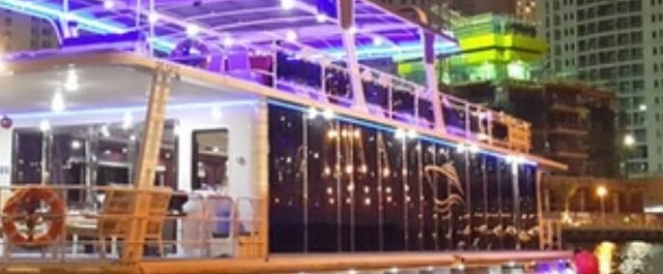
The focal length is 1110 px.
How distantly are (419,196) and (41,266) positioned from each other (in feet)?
31.1

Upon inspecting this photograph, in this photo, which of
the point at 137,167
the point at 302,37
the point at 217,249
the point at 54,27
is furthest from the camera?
the point at 302,37

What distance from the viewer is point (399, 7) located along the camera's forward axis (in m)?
21.0

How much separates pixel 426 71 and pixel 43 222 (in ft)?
36.2

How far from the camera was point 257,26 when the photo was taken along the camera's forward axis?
21123mm

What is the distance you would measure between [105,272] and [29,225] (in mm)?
1065

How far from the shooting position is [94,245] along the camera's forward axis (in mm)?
13584

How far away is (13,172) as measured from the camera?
1748 centimetres

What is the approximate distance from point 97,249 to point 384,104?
702 cm

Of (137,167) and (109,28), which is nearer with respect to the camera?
(137,167)

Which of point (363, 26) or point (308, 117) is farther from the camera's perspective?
point (363, 26)

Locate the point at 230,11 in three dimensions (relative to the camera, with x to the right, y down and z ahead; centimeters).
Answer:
(-179, -222, 1950)

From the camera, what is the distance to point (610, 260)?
5050 centimetres

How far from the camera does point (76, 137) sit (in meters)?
17.2

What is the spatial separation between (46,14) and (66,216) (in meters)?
7.22

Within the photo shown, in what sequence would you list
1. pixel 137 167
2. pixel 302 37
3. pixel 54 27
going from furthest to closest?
1. pixel 302 37
2. pixel 54 27
3. pixel 137 167

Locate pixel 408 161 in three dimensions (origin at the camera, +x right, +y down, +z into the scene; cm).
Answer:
(138, 43, 1996)

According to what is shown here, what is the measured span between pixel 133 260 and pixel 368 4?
8077mm

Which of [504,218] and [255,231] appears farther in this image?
[504,218]

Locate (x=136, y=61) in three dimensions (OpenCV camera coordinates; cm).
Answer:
(-223, -86, 1261)

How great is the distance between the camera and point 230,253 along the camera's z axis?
14.7 metres

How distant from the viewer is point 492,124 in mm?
24982

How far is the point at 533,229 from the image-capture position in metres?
26.8
